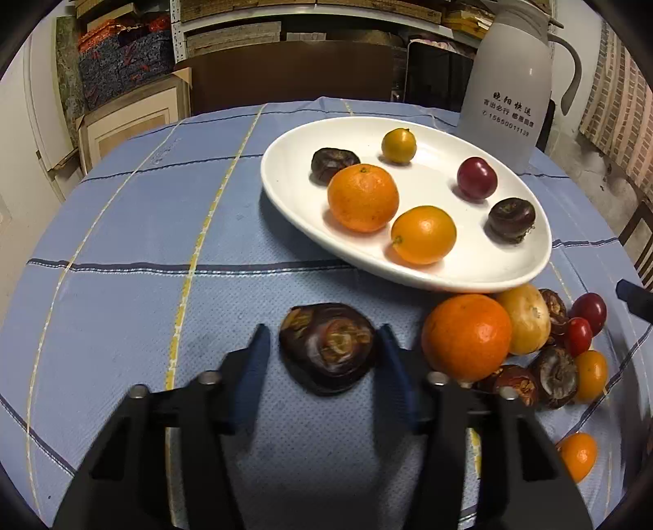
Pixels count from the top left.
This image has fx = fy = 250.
the depth at the blue cloth near x=316, y=460?
Answer: 8.9 cm
will need to grip the dark purple fruit near x=327, y=341, how wide is it
Answer: 4.1 cm
Who is nearer to the camera, the white plate near x=479, y=263 or the orange near x=465, y=334?
Answer: The orange
